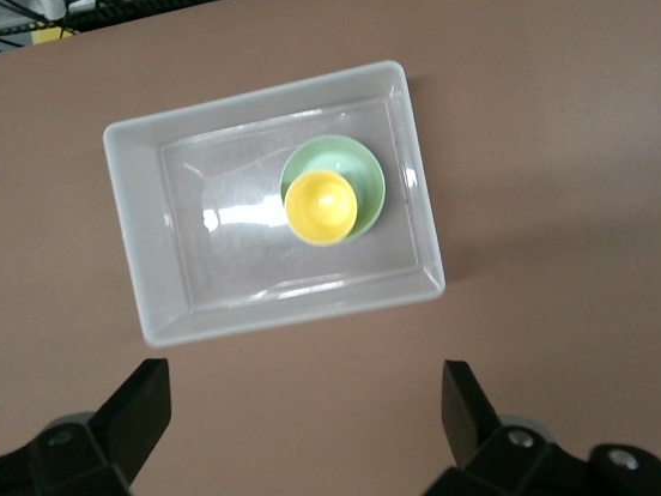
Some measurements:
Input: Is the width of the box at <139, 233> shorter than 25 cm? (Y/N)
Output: N
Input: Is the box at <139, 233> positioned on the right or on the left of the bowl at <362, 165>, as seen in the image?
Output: left
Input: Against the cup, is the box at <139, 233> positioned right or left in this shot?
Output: left
